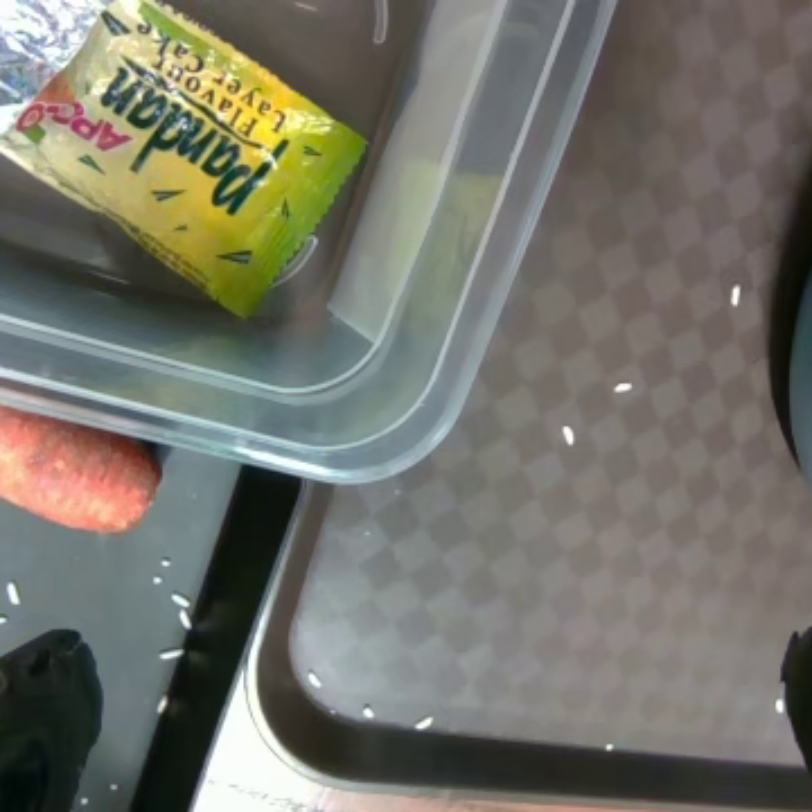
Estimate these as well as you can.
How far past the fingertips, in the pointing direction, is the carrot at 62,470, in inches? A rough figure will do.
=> 3
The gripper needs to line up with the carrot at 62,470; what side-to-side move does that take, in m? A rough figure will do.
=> left: 0.09
